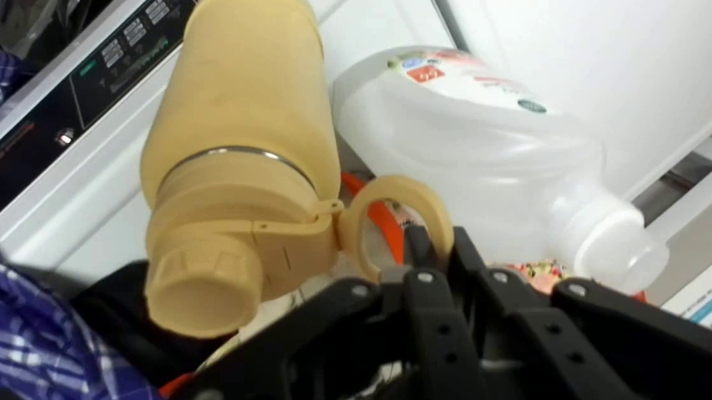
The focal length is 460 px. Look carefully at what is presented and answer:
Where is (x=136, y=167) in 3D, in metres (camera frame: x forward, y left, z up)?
(0.431, 0.204, 0.030)

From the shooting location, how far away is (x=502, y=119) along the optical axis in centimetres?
35.6

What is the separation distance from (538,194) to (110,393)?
36.6 centimetres

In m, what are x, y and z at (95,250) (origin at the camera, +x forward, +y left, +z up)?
(0.455, 0.257, -0.050)

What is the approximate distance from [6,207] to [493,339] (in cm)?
52.2

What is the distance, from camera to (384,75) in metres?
0.421

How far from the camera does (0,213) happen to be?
0.465 meters

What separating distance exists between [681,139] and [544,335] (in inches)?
33.91

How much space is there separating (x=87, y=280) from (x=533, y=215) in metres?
0.426

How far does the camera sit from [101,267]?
1.530 feet

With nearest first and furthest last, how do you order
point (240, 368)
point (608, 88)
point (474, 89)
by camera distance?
point (240, 368)
point (474, 89)
point (608, 88)

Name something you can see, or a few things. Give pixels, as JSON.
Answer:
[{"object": "mustard-yellow bottle", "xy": [245, 104]}]

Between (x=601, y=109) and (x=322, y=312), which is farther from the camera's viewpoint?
(x=601, y=109)

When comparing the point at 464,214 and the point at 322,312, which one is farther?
the point at 464,214

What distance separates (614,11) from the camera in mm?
576

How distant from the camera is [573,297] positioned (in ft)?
0.382

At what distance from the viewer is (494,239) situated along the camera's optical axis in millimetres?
327

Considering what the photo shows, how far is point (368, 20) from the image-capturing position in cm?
44.9
